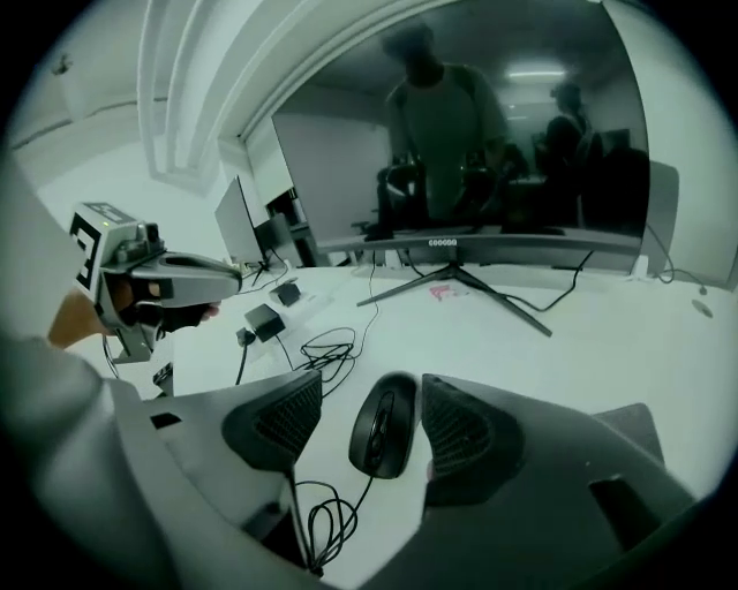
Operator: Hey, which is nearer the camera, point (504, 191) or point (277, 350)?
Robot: point (504, 191)
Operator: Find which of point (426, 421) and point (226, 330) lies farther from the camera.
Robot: point (226, 330)
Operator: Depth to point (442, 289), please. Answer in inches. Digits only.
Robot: 13.2
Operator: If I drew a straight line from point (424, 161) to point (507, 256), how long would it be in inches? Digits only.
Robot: 10.4
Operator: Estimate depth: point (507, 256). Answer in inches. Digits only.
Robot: 12.4
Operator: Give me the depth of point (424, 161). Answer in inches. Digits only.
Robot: 8.2
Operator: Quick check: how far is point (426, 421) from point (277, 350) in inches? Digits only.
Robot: 11.6
